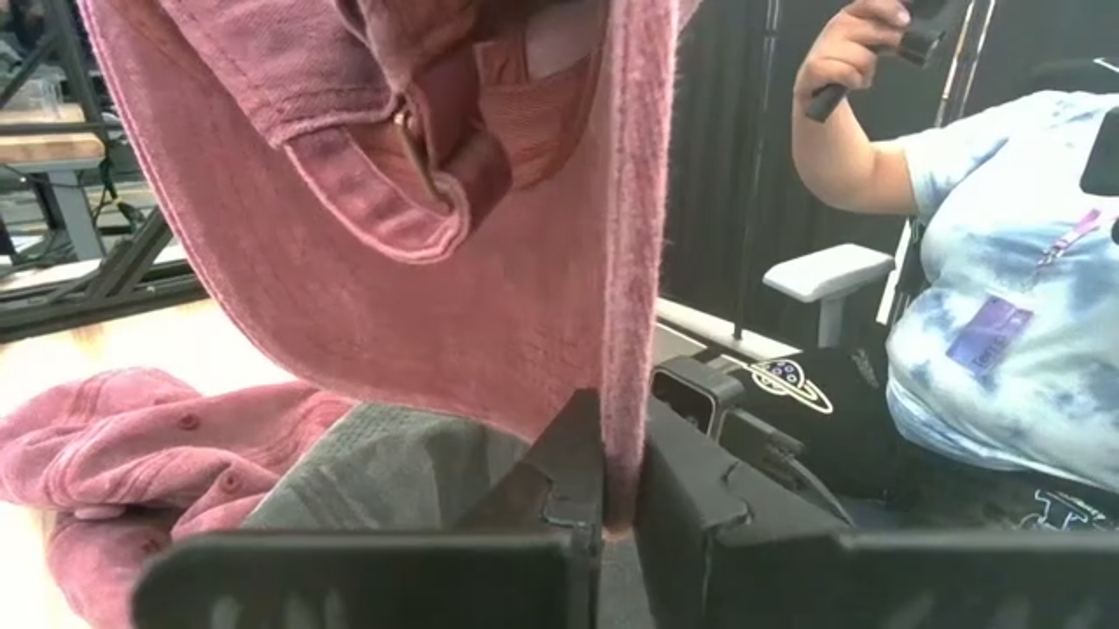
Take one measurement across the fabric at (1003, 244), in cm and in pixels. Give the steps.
True span: about 40.4 cm
Endpoints: (1003, 105), (1003, 469)
Span in the image = 469 - 105 = 364 px
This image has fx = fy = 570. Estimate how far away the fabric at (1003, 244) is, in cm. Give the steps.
Depth = focal length * true span / span in the image = 570 * 40.4 / 364 = 63.3 cm
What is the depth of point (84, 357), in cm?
41.7
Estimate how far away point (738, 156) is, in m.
1.966
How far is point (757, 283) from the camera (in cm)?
207.7
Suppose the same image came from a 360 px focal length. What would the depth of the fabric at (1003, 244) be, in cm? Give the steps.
Depth = focal length * true span / span in the image = 360 * 40.4 / 364 = 40.0 cm
